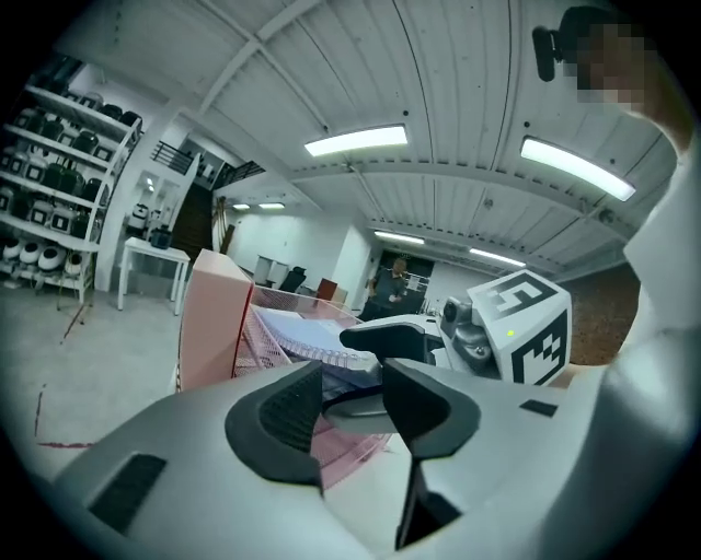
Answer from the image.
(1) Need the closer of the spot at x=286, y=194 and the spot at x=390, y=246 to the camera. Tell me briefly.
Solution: The spot at x=286, y=194 is nearer.
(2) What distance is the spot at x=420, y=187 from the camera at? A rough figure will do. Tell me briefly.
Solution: Approximately 8 ft.
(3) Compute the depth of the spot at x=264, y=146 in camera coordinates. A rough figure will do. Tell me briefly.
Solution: About 7 ft.
